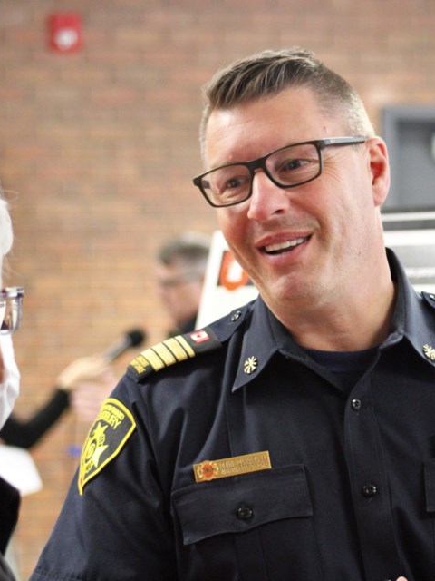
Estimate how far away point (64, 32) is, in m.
5.160
